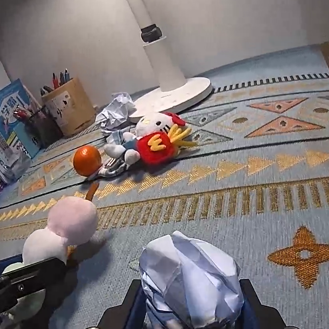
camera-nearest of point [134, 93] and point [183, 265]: point [183, 265]
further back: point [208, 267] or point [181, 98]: point [181, 98]
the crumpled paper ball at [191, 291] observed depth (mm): 87
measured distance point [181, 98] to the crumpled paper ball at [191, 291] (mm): 335
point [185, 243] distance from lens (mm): 104
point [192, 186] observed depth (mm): 215
